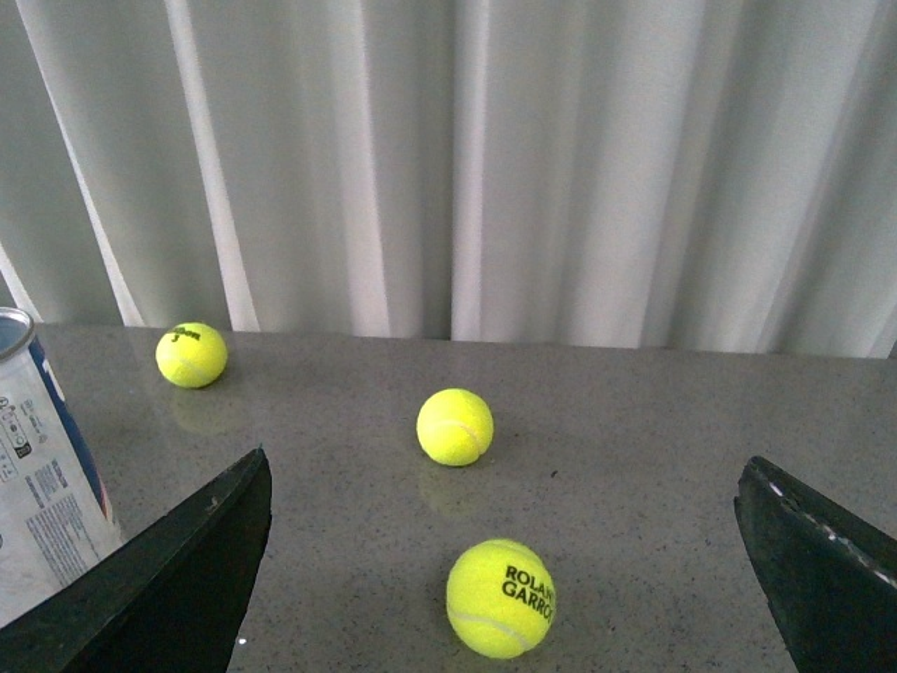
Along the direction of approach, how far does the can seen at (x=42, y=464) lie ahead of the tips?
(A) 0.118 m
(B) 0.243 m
(A) 0.118 m
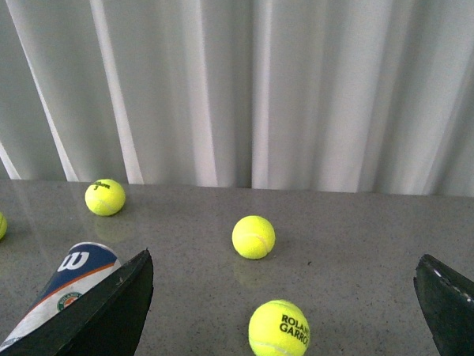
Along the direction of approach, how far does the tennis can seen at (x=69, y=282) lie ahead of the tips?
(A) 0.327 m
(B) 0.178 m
(B) 0.178 m
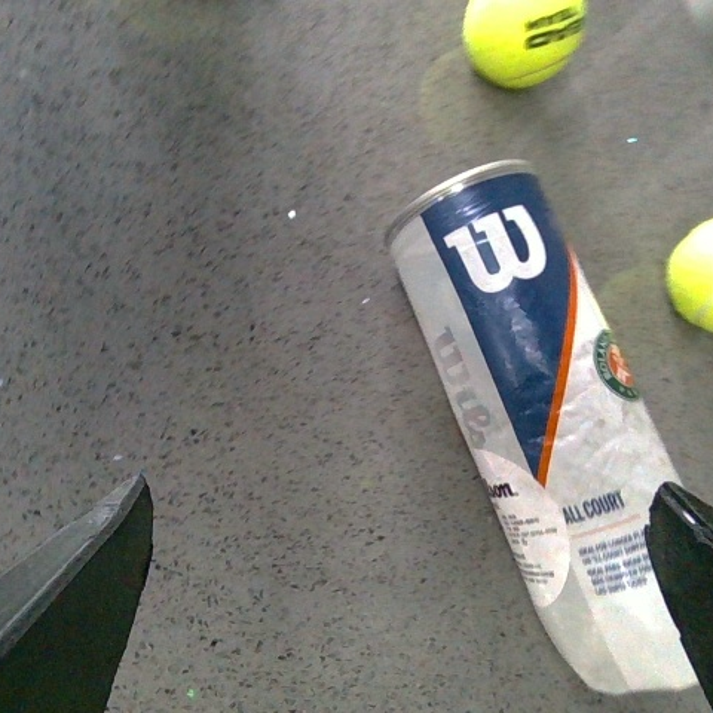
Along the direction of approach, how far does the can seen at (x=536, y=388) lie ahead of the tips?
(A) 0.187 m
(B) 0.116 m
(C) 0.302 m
(B) 0.116 m
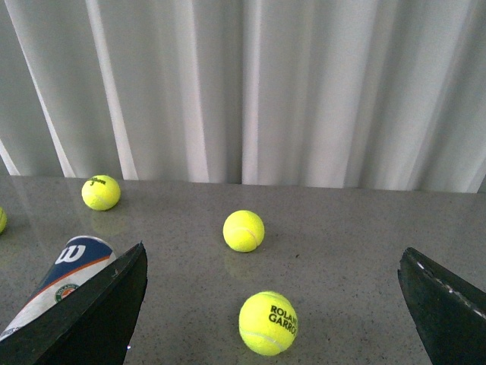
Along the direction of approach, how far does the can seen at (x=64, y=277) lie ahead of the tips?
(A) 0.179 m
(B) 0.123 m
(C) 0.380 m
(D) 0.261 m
(A) 0.179 m
